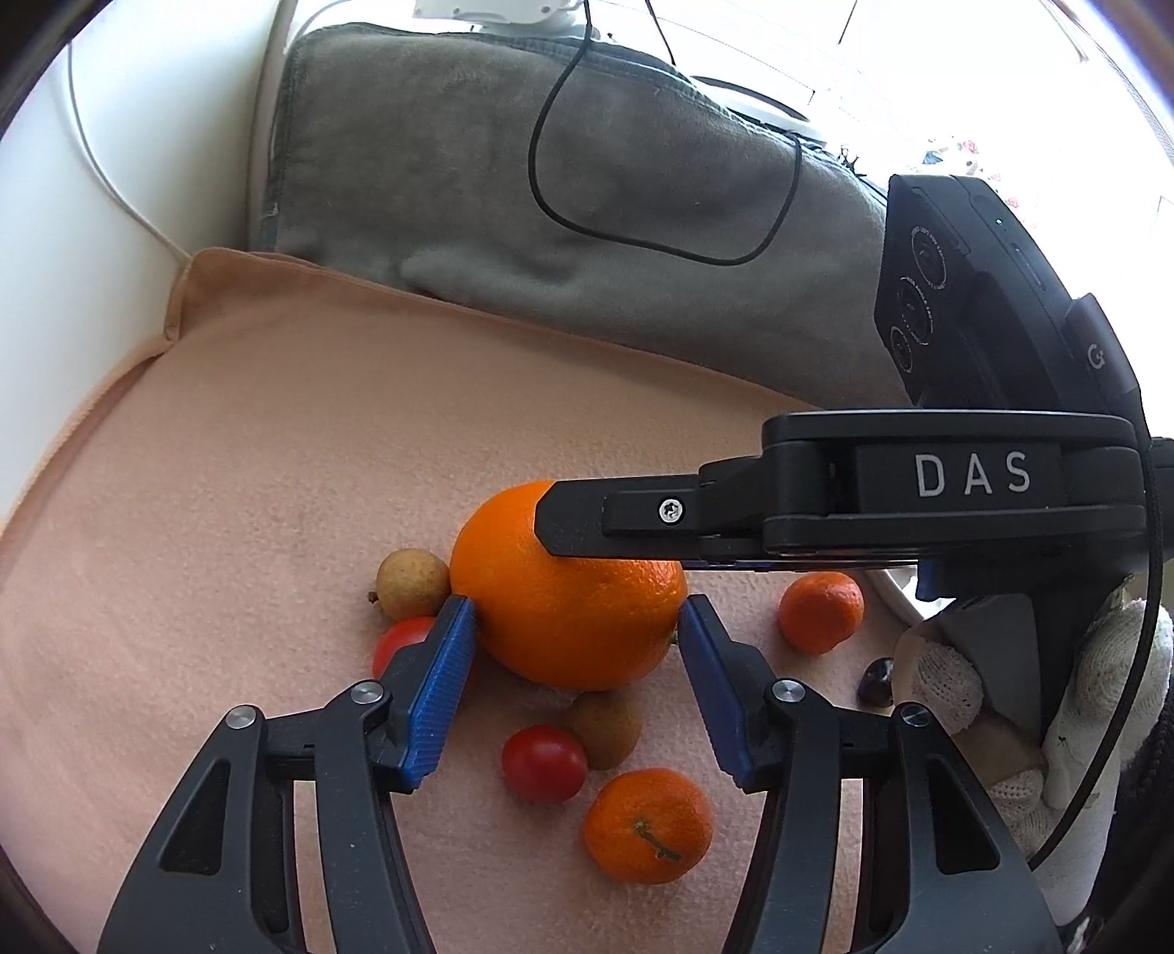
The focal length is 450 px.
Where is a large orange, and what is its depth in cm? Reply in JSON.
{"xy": [569, 624], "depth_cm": 11.5}
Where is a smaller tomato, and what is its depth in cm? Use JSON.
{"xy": [544, 759], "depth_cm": 10.8}
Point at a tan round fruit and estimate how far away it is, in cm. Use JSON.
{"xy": [605, 720], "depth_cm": 12.5}
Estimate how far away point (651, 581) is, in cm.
12.0
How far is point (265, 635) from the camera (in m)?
0.119
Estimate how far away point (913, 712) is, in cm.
6.2
